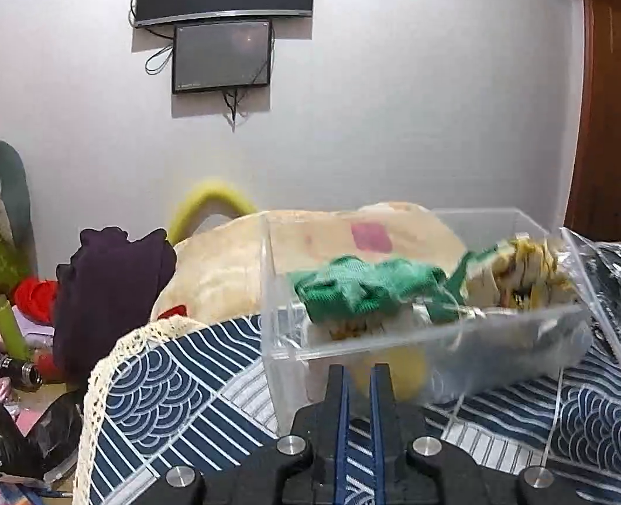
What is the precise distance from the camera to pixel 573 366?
22.5 centimetres

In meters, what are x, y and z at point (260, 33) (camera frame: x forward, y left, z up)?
(1.231, 0.224, 0.866)

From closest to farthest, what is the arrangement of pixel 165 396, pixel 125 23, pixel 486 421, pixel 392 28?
pixel 486 421 < pixel 165 396 < pixel 125 23 < pixel 392 28

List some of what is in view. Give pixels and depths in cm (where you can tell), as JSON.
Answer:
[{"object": "clear plastic box", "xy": [284, 340]}, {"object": "purple garment", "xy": [108, 287], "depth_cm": 62.5}]

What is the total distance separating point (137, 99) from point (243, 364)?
1414mm

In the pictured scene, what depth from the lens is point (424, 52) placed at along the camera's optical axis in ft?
4.764

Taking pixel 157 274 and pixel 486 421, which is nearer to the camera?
pixel 486 421

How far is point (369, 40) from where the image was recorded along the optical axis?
139.1 cm

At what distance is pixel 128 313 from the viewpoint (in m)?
0.610

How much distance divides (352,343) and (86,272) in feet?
2.165

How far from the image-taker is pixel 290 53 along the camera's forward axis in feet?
4.433

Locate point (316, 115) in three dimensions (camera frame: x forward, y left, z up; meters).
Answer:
(1.480, -0.015, 0.591)

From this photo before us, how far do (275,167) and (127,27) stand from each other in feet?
3.081

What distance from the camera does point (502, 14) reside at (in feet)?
4.674

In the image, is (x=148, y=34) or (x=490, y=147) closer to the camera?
(x=148, y=34)

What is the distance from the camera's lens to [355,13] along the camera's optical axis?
4.356ft

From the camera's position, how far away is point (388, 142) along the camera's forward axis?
5.240 feet

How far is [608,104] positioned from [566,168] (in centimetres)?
54.8
